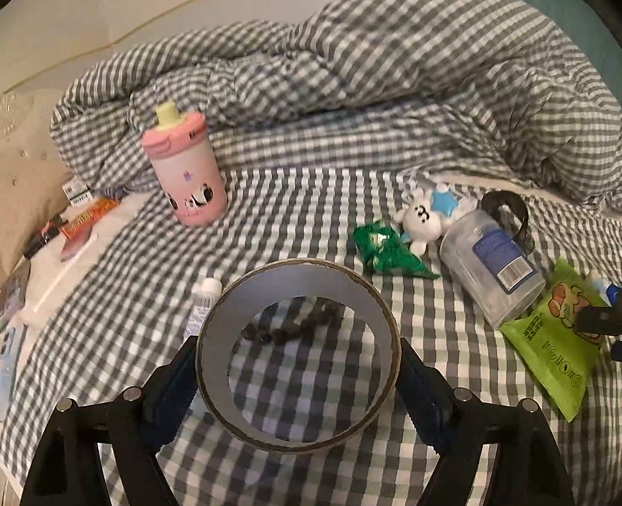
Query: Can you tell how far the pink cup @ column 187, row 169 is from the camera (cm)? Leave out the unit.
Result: 27.7
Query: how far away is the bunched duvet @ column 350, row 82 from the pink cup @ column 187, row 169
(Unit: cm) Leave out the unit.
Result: 22.1
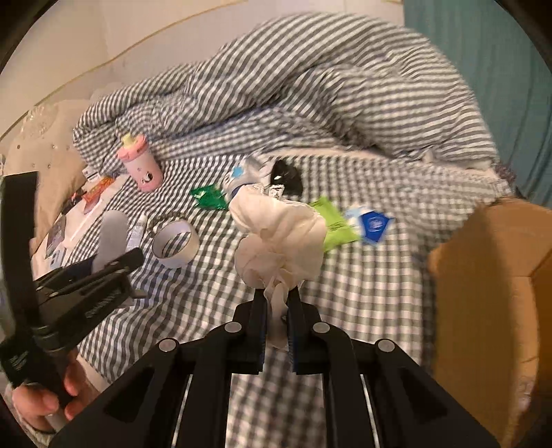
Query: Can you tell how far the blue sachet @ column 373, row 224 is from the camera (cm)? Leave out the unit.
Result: 29.1
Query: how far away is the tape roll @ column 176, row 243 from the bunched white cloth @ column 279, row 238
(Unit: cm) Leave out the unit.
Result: 29.2
